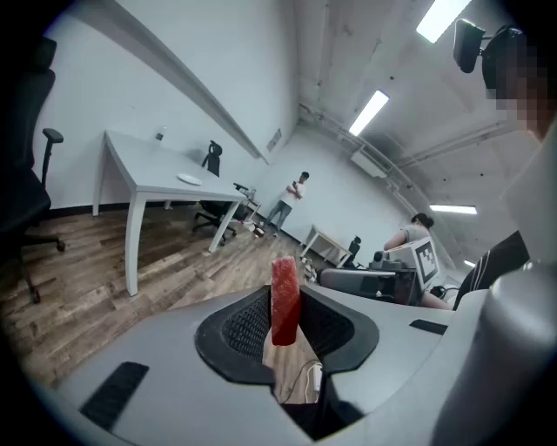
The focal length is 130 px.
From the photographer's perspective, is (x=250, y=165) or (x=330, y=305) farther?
(x=250, y=165)

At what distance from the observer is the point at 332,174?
10.990 ft

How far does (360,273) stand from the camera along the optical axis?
0.473 feet

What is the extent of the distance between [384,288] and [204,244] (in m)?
1.633

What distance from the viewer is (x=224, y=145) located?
178.0 cm

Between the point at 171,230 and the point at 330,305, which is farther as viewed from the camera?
the point at 171,230

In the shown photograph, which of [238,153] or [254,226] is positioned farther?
[254,226]

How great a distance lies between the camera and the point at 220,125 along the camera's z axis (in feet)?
4.781

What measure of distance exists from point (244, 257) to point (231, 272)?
14.84 inches

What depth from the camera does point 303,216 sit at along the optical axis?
361.5 cm

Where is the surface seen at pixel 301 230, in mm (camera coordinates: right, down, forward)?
(601, 233, 3680)

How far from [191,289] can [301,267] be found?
74.77 inches

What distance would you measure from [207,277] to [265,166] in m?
3.117

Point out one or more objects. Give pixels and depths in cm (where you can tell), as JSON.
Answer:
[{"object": "plate", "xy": [189, 179], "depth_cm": 65.4}, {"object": "white table", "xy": [139, 165]}]

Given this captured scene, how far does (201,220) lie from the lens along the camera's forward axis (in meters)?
1.761

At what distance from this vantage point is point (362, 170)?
3.199m

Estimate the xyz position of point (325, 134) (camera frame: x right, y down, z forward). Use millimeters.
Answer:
(1259, -2471, 3199)

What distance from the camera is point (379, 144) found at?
228.3 centimetres
